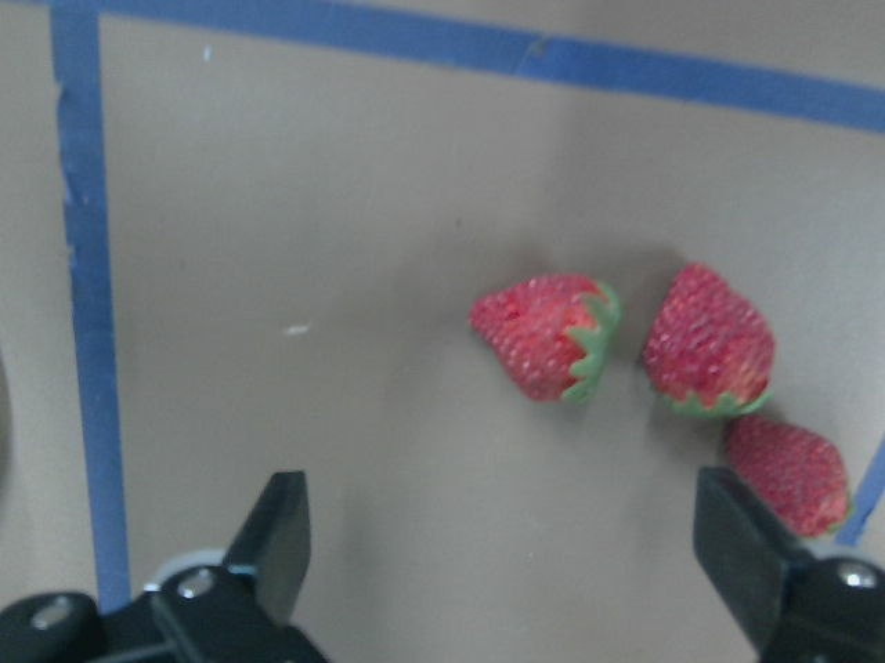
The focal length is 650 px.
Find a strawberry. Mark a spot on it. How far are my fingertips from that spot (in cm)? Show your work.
Where the fingertips would meet: pixel (500, 486), depth ≈ 15.9 cm
Strawberry: pixel (548, 325), depth ≈ 15.0 cm
Forward = object depth - fingertip depth = 15.0 - 15.9 = -0.9 cm
Right of the fingertips ≈ 1.0 cm
Down from the fingertips ≈ -4.0 cm
Total distance = √(forward² + right² + down²) = √((-0.9)² + 1.0² + (-4.0)²) = 4.2 cm
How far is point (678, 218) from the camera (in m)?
0.168
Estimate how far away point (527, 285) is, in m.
0.158
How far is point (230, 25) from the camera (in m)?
0.140
